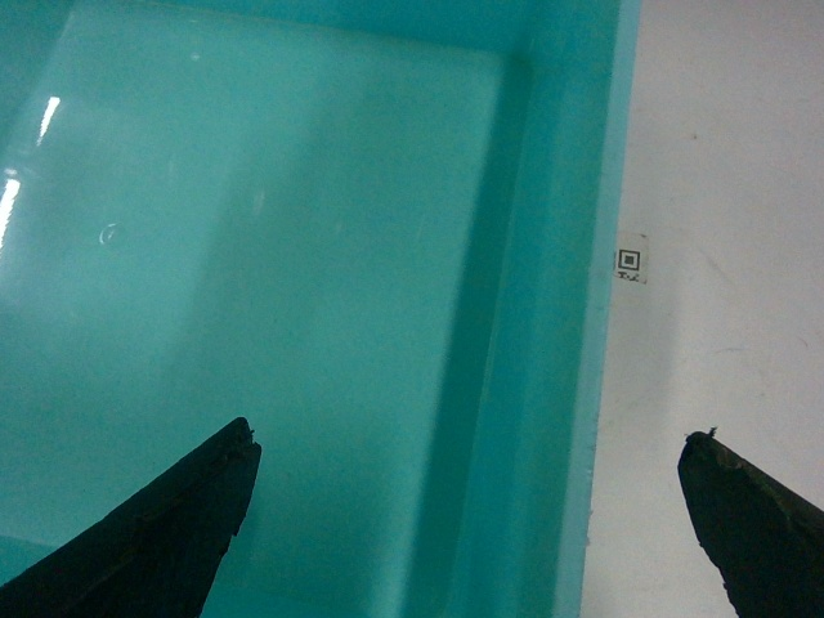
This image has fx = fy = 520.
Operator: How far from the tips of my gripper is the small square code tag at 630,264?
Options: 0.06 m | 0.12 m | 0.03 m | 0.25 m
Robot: 0.12 m
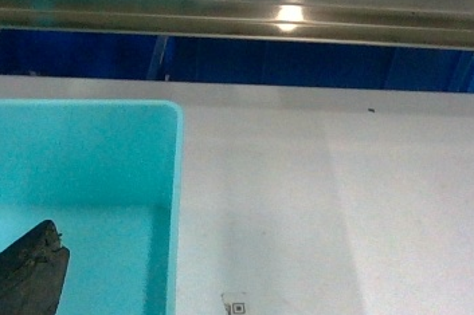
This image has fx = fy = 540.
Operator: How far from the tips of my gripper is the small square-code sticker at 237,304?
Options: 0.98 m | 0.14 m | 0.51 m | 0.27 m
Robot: 0.27 m
